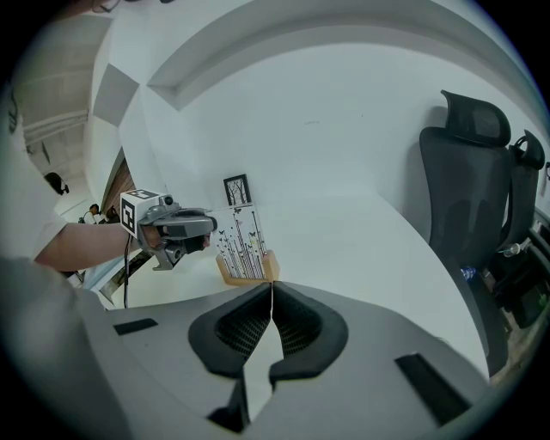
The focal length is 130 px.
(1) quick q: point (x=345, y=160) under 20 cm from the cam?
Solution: nope
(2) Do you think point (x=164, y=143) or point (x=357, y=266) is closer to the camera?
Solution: point (x=357, y=266)
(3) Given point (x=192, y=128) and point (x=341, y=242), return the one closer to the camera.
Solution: point (x=341, y=242)
